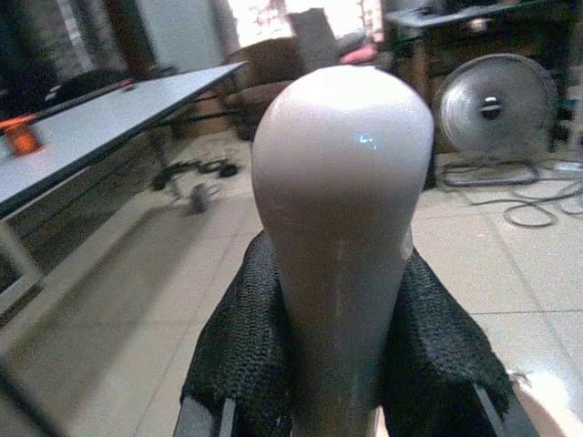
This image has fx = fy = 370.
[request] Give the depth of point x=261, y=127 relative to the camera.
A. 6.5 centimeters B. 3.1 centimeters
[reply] A.
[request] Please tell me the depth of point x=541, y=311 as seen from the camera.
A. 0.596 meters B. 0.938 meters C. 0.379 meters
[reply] B.
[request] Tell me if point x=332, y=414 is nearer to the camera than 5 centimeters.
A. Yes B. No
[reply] B.
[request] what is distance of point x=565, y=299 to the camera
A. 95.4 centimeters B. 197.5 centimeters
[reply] A.
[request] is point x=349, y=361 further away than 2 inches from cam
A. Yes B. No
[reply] A.
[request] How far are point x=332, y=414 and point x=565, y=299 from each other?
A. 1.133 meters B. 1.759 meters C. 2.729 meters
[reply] A.
